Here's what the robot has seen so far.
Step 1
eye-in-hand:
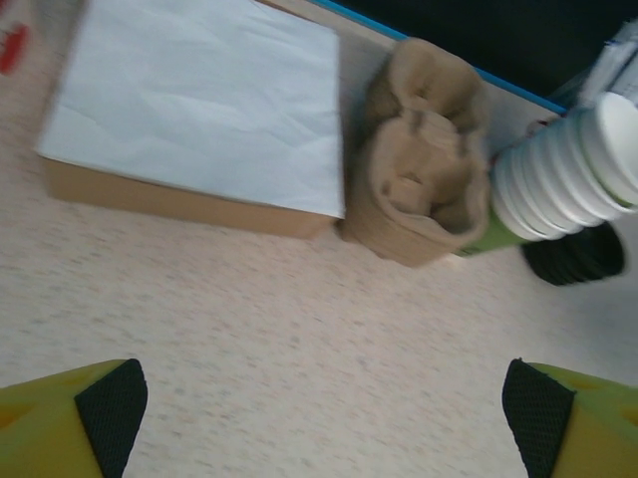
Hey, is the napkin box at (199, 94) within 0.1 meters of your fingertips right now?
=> no
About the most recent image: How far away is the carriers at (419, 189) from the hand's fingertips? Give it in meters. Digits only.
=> 0.286
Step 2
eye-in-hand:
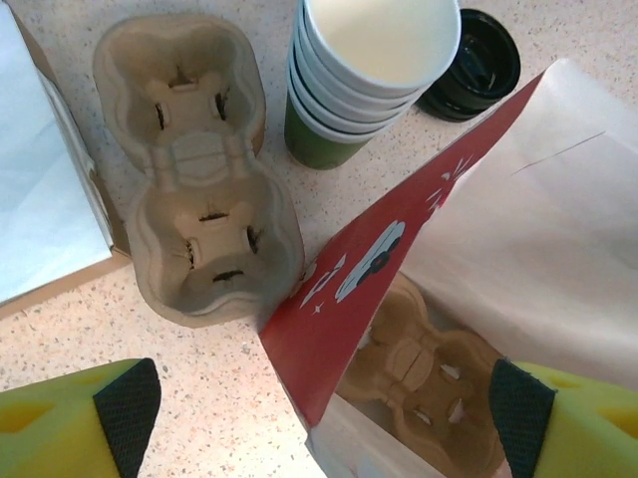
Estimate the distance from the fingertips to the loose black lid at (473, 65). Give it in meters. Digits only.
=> 0.368
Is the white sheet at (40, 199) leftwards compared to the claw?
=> yes
